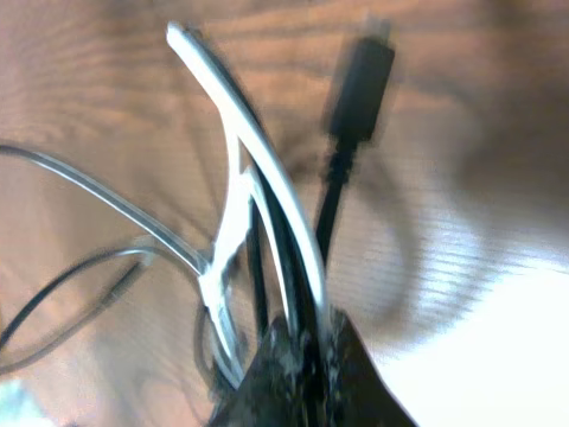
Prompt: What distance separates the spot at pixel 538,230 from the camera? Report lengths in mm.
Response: 106

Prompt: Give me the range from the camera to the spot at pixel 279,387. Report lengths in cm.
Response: 6.5

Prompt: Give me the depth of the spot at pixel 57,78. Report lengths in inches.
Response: 13.5

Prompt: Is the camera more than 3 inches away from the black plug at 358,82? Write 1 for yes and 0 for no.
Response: 1

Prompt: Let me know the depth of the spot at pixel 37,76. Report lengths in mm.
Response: 379

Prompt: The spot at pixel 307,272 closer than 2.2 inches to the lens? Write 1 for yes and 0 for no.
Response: 0

